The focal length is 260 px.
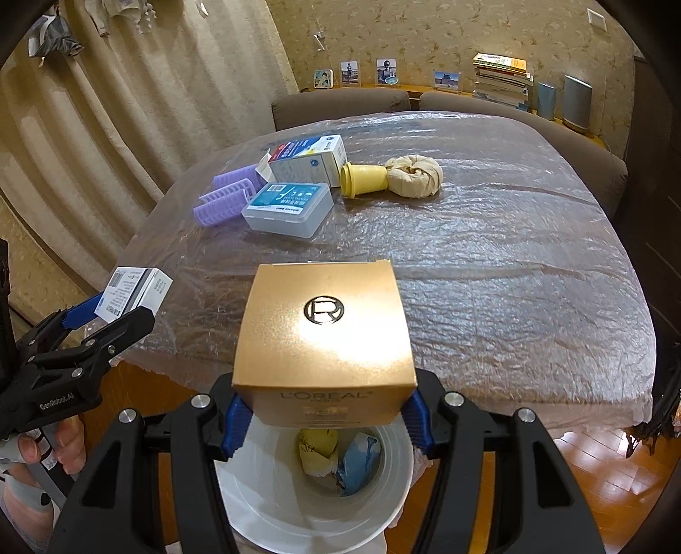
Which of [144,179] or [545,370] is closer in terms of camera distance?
[545,370]

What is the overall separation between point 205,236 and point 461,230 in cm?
29.2

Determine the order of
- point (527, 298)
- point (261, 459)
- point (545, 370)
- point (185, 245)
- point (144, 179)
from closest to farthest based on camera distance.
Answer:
point (545, 370), point (527, 298), point (185, 245), point (261, 459), point (144, 179)

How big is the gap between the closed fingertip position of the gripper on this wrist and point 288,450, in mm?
433

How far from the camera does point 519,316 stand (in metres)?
0.149

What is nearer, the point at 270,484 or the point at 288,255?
the point at 288,255

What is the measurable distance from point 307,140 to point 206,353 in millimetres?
259

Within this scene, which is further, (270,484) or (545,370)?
(270,484)

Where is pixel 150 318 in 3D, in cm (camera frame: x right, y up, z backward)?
(-10.5, -1.8, -13.1)

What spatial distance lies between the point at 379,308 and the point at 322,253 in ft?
0.464

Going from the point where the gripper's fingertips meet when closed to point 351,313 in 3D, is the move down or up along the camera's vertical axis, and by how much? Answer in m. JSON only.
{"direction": "up", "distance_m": 0.028}

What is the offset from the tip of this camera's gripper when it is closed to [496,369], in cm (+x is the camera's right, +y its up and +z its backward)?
(10.7, -1.5, -0.8)

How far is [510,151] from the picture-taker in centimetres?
25.8

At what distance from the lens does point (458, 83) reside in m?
0.845

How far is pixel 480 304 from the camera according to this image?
0.163 m

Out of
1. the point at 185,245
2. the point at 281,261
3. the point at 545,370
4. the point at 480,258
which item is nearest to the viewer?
the point at 545,370

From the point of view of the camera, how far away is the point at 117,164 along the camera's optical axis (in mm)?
888

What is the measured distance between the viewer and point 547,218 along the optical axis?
18.3 cm

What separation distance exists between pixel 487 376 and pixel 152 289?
216 mm

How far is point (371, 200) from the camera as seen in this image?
0.840ft

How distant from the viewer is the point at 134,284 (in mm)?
137

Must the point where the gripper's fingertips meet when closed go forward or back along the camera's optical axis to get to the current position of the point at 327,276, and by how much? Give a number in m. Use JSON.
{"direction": "back", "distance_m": 0.021}

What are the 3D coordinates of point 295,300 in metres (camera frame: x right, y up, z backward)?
(-0.012, -0.004, -0.100)

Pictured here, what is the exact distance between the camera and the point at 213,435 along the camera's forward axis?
0.064 metres

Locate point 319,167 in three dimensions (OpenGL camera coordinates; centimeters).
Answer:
(-0.8, 13.3, -26.7)

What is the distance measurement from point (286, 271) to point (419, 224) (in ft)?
0.512

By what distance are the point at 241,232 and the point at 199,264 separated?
0.061m
